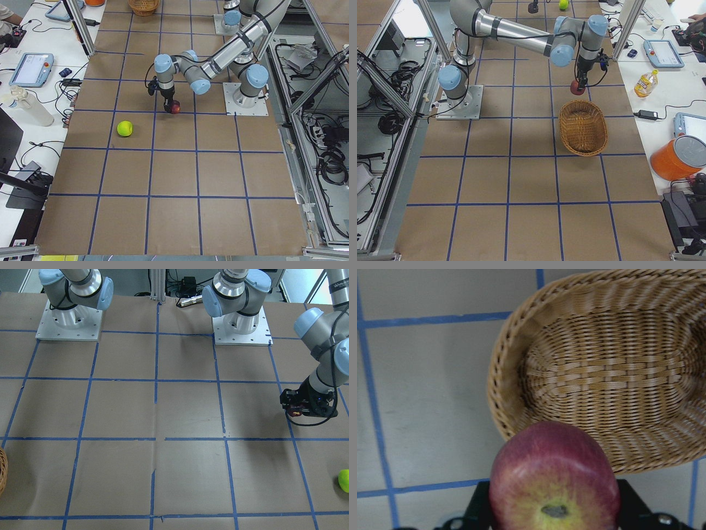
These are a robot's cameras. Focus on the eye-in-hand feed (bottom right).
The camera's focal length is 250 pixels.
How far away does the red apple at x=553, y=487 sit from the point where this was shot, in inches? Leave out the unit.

4.7

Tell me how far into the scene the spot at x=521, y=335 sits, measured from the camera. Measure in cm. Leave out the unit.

29.7

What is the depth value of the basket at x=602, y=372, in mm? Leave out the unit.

350

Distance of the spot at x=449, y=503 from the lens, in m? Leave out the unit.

0.383

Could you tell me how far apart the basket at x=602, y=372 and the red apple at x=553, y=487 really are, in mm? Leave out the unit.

258

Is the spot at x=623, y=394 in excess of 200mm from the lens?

yes

